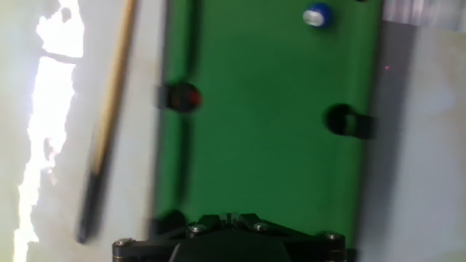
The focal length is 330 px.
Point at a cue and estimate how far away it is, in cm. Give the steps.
Pixel: (105, 129)
Edges: (98, 119), (116, 123)
Span in the image = √((116 − 98)² + (123 − 119)²) = 18 px
Actual span ≈ 2.4 cm
Depth = focal length × actual span / span in the image = 330 × 2.4 / 18 = 44.0 cm
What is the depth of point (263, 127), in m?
0.361
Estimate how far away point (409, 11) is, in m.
0.405
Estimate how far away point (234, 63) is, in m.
0.355
